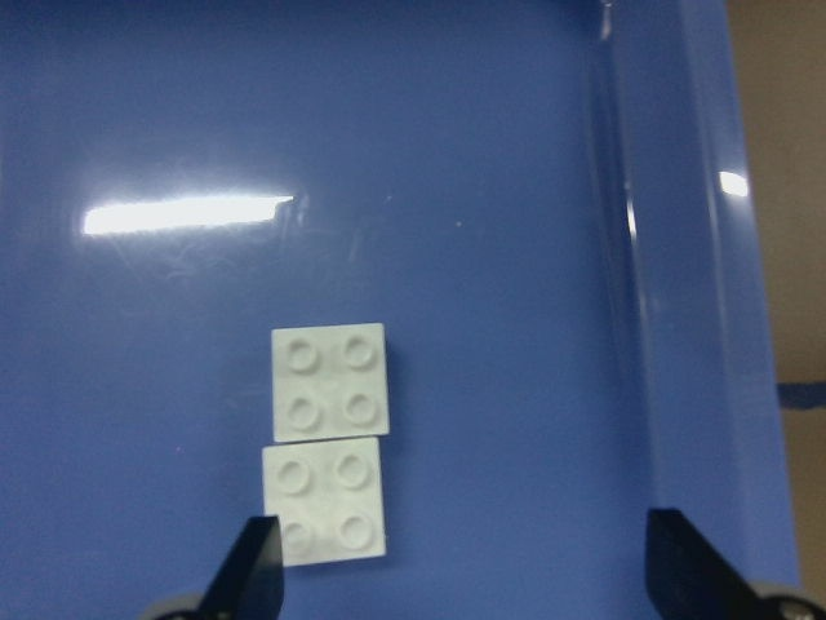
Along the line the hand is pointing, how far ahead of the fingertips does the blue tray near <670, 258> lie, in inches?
1.5 in.
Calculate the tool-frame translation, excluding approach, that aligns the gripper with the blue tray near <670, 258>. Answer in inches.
Right: 2.7 in and up: 2.8 in.
